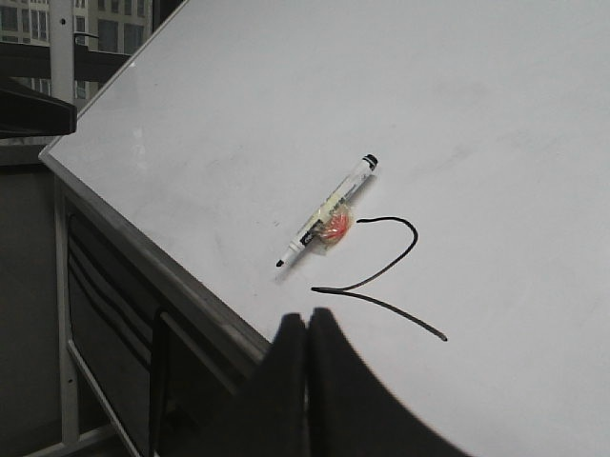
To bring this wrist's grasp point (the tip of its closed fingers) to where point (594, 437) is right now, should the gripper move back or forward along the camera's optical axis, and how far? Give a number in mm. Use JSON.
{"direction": "forward", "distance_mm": 155}

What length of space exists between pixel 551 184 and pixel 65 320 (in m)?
1.027

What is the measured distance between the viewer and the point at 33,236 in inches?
39.08

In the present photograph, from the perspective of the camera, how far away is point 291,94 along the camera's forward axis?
0.599 metres

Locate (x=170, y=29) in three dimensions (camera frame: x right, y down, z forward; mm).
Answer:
(-270, -369, 914)

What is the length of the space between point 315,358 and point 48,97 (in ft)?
1.100

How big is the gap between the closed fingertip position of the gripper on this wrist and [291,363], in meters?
0.031

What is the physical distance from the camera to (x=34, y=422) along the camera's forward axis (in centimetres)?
114.4

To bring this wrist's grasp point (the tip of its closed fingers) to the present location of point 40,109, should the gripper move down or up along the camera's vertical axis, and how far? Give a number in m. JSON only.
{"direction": "up", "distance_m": 0.109}

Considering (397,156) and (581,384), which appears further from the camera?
(397,156)

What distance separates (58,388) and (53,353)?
4.13 inches

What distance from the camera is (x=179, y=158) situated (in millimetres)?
646

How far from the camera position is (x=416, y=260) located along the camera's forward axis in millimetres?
387

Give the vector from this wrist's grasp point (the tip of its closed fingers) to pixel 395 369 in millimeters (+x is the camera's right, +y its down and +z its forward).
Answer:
(63, 81, 231)

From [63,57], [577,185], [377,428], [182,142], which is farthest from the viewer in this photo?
[63,57]

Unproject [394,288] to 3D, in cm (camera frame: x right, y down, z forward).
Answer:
(7.0, 5.7, 38.3)

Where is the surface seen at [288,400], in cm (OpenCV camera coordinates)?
(-0.3, 2.9, 7.5)

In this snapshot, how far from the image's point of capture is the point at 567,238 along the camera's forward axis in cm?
34.0

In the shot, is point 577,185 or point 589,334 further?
point 577,185

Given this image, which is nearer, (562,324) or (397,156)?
(562,324)

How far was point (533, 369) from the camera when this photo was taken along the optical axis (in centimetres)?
30.5

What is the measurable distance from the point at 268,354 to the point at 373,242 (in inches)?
13.11

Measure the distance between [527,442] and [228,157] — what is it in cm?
44.1

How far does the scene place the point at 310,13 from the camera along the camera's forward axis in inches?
26.75

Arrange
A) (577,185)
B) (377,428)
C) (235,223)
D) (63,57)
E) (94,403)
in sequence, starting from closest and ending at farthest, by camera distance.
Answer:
(377,428) → (577,185) → (235,223) → (63,57) → (94,403)

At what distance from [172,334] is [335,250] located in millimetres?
317

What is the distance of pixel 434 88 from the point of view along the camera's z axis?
0.484 m
